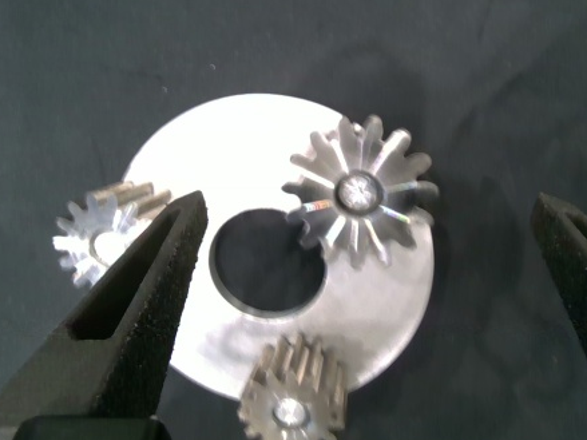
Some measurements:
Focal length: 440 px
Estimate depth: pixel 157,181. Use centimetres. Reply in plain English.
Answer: Estimated at 18.3 centimetres.
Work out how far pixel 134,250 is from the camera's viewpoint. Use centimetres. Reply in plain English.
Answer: 9.9 centimetres, roughly.
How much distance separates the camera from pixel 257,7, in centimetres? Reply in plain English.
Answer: Approximately 16.8 centimetres.
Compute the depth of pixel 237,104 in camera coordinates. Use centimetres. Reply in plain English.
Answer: Approximately 17.2 centimetres.
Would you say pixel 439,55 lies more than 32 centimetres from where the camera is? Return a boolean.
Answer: false
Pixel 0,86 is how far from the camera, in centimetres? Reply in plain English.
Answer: It's roughly 19.3 centimetres from the lens.
